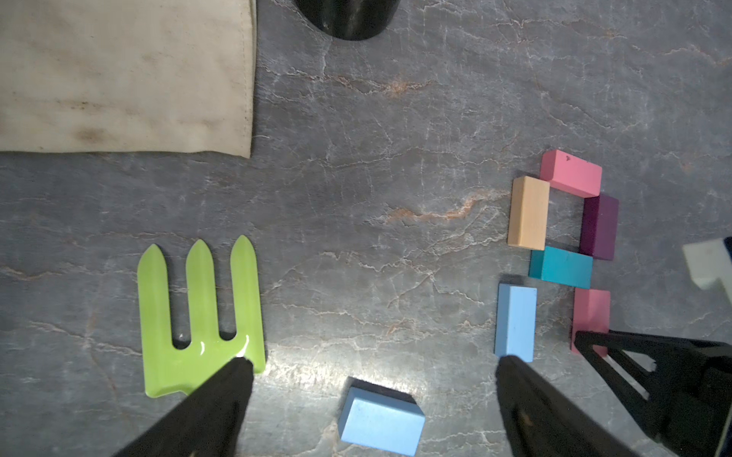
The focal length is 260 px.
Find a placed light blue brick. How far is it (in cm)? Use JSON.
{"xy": [382, 422], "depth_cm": 18.9}
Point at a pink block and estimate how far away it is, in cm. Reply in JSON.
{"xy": [570, 173], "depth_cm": 24.3}
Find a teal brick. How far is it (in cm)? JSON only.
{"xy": [557, 265], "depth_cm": 23.6}
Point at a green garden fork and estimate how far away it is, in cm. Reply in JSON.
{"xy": [176, 368], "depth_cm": 16.3}
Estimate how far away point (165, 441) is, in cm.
6.0
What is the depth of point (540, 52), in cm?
25.7
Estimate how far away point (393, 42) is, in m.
0.214
